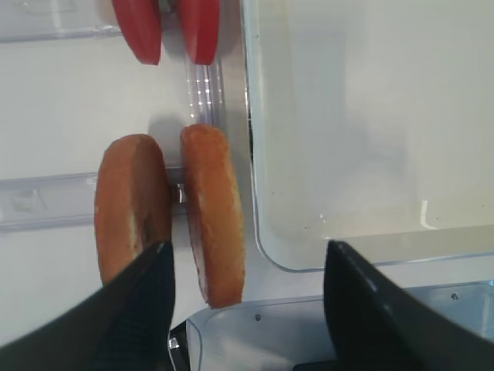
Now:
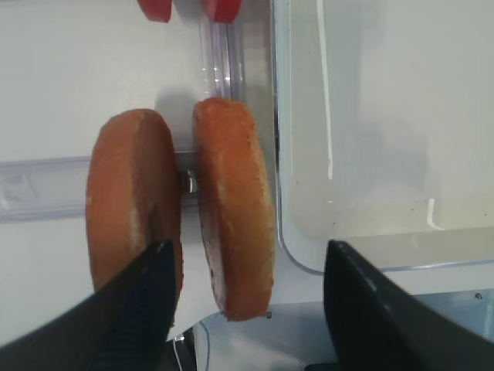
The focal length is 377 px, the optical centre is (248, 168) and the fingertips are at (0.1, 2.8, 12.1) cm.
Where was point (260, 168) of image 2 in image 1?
[232, 182]
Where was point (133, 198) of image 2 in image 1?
[132, 207]
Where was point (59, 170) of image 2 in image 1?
[66, 185]
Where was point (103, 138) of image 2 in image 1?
[106, 160]
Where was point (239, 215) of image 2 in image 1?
[216, 219]
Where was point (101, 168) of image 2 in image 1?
[106, 184]
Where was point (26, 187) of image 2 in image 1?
[36, 200]
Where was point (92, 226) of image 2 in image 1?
[99, 230]
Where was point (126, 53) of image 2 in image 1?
[122, 86]
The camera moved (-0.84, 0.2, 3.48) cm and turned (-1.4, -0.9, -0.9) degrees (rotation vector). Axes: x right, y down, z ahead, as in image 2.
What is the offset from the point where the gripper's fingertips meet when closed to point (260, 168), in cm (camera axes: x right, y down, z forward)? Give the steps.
In image 1: (232, 182)
Lens distortion: small
With the camera's turn undone = (232, 182) rotated by (1.4, 0.9, 0.9) degrees = (238, 173)
Parallax in x = 238 - 260 = -22 px
Pixels from centre = 238 - 248 = -10 px
Depth = (focal length · move right - pixels from centre · move ahead) / parallax = (377 · (-0.84) - (-10) · 3.48) / (-22) = (-316.68 - (-34.8)) / (-22) = -281.88 / (-22) = 12.8 cm
Right of the camera = (x - centre x) · depth / focal length = (260 - 248) · 12.8 / 377 = 0.4 cm
Down from the camera = (y - centre y) · depth / focal length = (168 - 168) · 12.8 / 377 = 0.0 cm
From the fingertips = (right, down, depth) - fingertips = (0.4, 0.0, 12.8) - (0.1, 2.8, 12.1) = (0.3, -2.8, 0.7) cm
Between the fingers? no
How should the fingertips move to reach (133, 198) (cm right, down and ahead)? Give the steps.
In image 1: (132, 207)
Lens distortion: small
With the camera's turn undone = (132, 207) rotated by (1.4, 0.9, 0.9) degrees = (138, 196)
Parallax in x = 138 - 133 = 5 px, too small to triangulate
Depth ≈ 12.4 cm
Right of the camera = (x - centre x) · depth / focal length = (133 - 248) · 12.4 / 377 = -3.8 cm
Down from the camera = (y - centre y) · depth / focal length = (198 - 168) · 12.4 / 377 = 1.0 cm
From the fingertips = (right, down, depth) - fingertips = (-3.8, 1.0, 12.4) - (0.1, 2.8, 12.1) = (-3.9, -1.8, 0.3) cm
Between the fingers? maybe
